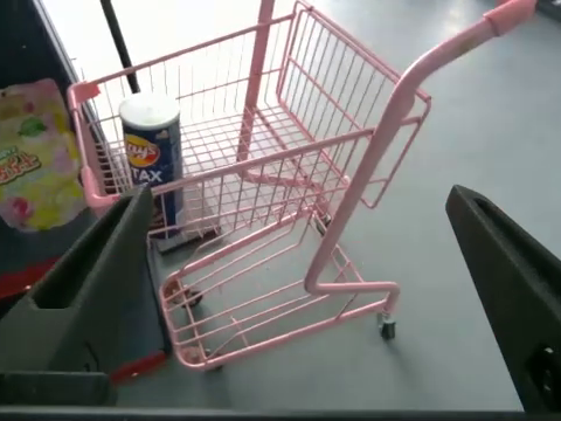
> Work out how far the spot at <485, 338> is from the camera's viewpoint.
112.4 cm.
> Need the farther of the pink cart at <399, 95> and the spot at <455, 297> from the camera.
The spot at <455, 297>.
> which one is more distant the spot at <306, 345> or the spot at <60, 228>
The spot at <306, 345>.
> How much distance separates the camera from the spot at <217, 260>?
123.5 cm.
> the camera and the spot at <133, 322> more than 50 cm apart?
Yes.
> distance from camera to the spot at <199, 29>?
224.8 cm.
